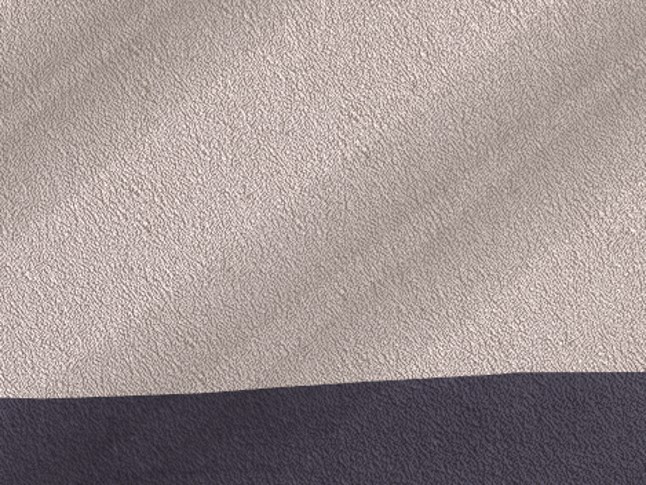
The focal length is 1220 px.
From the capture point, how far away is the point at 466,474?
0.89 m

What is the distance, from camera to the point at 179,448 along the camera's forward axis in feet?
2.91

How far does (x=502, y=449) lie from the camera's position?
895mm

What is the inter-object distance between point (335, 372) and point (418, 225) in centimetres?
12

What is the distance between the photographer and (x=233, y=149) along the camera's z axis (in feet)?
2.95

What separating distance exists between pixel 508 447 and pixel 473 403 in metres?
0.04

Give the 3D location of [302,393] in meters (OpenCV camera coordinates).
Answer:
(-0.02, 0.11, 0.90)

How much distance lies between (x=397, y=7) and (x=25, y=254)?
33 centimetres

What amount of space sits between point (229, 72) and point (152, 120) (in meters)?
0.07

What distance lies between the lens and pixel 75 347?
89cm

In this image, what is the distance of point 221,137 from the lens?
90cm

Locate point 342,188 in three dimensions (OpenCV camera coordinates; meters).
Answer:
(0.01, -0.04, 0.90)

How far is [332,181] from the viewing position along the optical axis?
0.90 meters

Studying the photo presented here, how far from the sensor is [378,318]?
0.91 metres

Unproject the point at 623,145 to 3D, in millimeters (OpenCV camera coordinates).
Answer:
(221, -72, 915)

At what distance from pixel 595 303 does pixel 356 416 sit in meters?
0.20

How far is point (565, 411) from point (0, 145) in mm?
458

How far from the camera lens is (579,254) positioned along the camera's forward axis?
914 millimetres
